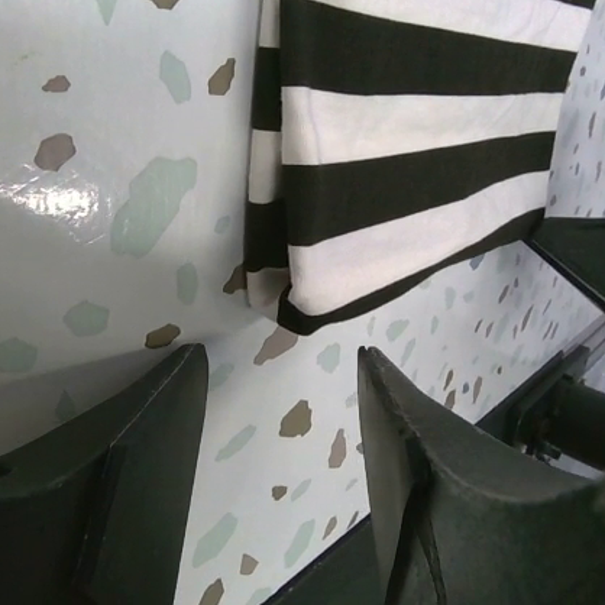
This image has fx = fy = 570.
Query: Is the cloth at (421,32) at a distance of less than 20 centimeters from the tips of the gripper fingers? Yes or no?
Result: Yes
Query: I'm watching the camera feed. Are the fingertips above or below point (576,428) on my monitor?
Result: Above
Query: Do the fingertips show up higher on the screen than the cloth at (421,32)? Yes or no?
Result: No
